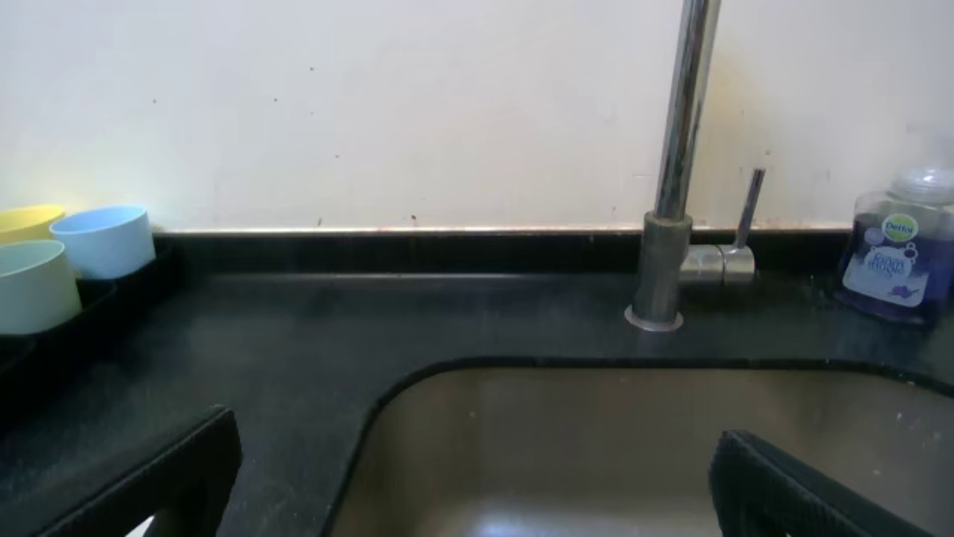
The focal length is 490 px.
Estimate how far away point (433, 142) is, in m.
0.495
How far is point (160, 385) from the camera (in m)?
0.372
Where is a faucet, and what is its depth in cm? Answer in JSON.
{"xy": [677, 263], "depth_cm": 40.2}
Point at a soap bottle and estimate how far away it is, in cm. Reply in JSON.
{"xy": [896, 270], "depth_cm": 42.5}
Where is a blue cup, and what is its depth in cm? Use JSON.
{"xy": [105, 236], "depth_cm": 45.2}
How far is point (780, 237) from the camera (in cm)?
49.9
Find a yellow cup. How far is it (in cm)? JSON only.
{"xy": [24, 221], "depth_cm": 50.0}
